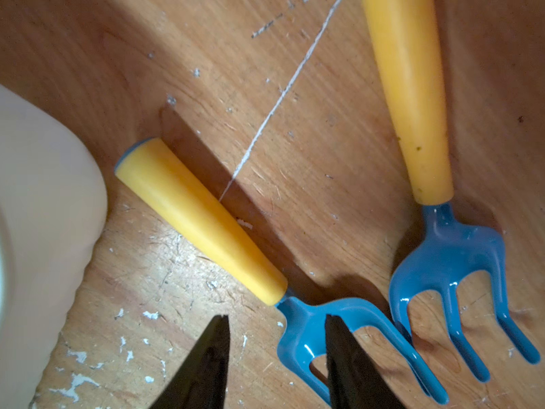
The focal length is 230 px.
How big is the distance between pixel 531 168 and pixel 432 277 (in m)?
0.079

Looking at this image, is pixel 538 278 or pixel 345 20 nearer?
pixel 345 20

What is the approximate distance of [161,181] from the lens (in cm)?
10.9

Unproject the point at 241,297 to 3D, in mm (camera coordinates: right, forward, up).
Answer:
(-19, 147, -55)

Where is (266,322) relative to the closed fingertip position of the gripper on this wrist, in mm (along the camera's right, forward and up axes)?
(-9, 55, -23)

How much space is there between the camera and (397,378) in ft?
0.525

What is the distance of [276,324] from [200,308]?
0.050 meters

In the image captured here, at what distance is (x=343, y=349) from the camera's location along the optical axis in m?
0.075

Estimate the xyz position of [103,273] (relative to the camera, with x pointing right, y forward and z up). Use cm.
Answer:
(-10.3, 14.5, -3.9)

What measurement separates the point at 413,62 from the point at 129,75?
13.3 cm

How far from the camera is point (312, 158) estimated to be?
12.4 centimetres

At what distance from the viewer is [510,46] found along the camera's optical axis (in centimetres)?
10.7

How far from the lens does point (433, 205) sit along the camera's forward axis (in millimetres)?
118

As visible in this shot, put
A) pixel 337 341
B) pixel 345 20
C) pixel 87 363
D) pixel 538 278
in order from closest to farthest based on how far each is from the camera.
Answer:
pixel 337 341
pixel 345 20
pixel 538 278
pixel 87 363

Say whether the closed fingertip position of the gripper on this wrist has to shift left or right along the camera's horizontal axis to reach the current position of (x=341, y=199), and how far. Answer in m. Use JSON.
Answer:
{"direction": "right", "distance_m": 0.035}

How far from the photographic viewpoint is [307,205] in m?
0.131

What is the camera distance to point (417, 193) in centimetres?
12.0

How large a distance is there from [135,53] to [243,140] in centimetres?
6.4

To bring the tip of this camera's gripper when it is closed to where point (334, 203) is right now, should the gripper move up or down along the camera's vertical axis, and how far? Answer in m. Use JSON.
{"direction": "up", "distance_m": 0.050}

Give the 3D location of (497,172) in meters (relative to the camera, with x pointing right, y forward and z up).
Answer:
(0.126, 0.122, 0.017)

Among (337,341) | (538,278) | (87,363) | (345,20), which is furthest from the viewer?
(87,363)

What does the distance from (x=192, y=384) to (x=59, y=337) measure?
0.505ft

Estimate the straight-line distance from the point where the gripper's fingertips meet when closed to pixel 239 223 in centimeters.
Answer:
6.0

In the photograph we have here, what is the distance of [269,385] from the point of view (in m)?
0.164

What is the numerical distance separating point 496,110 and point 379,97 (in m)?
0.063

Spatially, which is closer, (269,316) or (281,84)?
(281,84)

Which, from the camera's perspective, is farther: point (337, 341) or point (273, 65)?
point (273, 65)
